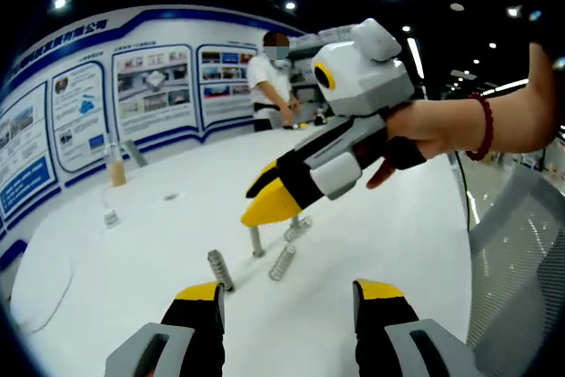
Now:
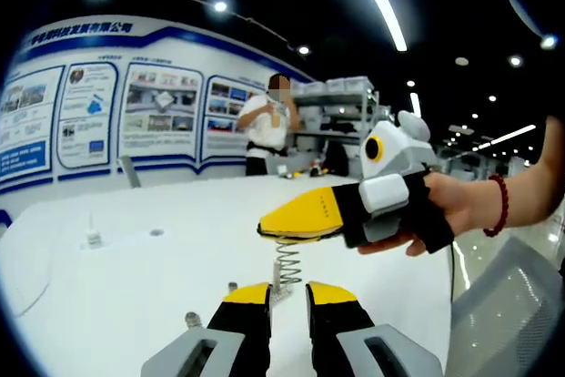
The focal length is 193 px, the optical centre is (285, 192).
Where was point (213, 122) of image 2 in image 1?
[209, 89]
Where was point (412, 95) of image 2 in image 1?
[409, 40]
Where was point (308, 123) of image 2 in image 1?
[306, 75]
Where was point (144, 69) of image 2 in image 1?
[129, 56]
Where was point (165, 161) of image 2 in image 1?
[168, 137]
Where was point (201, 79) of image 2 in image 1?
[189, 51]
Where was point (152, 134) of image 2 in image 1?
[150, 114]
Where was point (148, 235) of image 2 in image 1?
[163, 201]
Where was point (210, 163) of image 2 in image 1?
[213, 129]
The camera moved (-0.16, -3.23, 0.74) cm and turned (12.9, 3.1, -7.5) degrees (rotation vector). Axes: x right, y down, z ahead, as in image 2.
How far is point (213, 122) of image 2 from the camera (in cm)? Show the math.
Same point in image 1: (209, 89)
Lens distortion: too large to triangulate
Depth ≈ 216.6 cm
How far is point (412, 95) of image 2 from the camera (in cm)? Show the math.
Same point in image 1: (409, 40)
Lens distortion: too large to triangulate
Depth ≈ 343.2 cm
